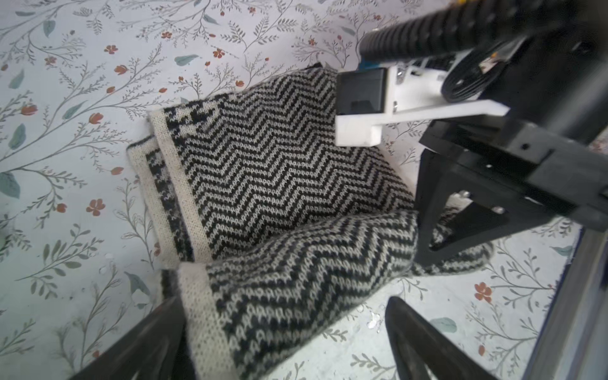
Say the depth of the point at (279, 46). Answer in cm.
Approximately 30.7 centimetres.
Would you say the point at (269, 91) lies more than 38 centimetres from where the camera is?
nope
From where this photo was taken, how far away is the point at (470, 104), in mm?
Maybe 109 millimetres.
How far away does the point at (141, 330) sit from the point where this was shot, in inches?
It's about 2.9 inches away.
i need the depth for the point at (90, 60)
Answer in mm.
The camera is 272 millimetres from the point at (90, 60).
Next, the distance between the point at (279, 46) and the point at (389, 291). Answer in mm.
Somewhere around 321 millimetres.
